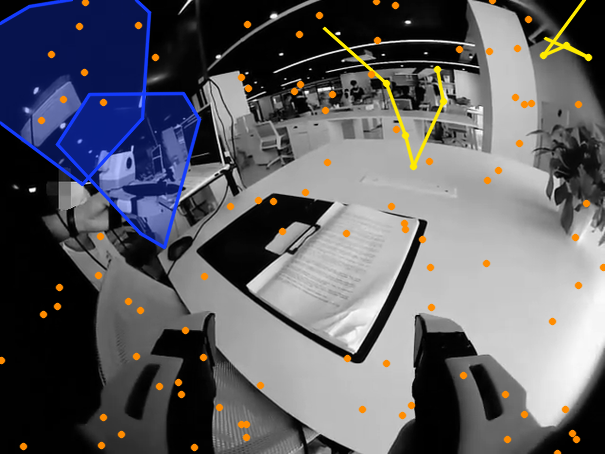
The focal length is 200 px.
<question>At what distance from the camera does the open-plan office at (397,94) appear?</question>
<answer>Approx. 3.70 m</answer>
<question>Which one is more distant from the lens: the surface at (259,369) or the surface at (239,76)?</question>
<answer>The surface at (239,76)</answer>
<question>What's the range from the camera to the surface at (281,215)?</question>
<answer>Approx. 0.52 m</answer>
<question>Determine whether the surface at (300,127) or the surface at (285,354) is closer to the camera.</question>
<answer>The surface at (285,354)</answer>
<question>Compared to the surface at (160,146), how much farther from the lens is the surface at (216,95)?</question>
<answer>Approx. 2.21 m</answer>
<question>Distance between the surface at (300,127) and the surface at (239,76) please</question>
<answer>Approx. 2.86 m</answer>
